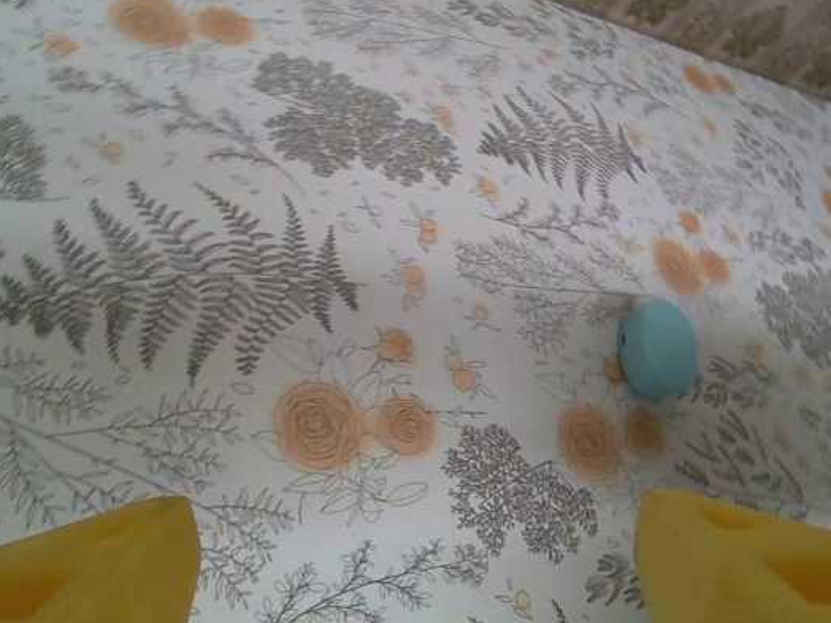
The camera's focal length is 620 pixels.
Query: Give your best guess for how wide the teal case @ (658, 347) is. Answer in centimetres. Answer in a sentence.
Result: The real width of the teal case @ (658, 347) is roughly 5 centimetres.
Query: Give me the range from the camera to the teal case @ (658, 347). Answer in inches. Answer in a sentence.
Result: The teal case @ (658, 347) lies at roughly 14 inches from the camera.
